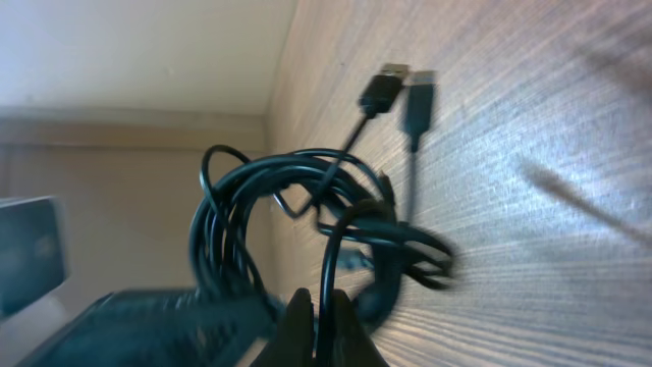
Query: Between point column 558, row 254 and point column 128, row 181, which is nearer the lens?
Result: Point column 558, row 254 is closer to the camera.
Query: For this image, is the camera closer to point column 398, row 328 or not, when compared with point column 313, row 233? Reply YES or NO.
Result: YES.
Query: I need the actual distance from point column 239, row 334 to point column 128, row 181, not the on-screen one.
Result: Somewhere around 82.9 centimeters.
Query: please estimate depth for point column 34, row 84
Result: 71.4 centimeters or so.
Query: Estimate how far from the lens point column 239, row 334 is.
Result: Roughly 14.1 centimeters from the viewpoint.
Query: Compute the depth of point column 83, row 23 in camera coordinates.
Result: Somewhere near 58.3 centimeters.
Query: How far do you reckon point column 83, row 23 is from point column 398, row 328?
Result: It's about 70.7 centimeters.
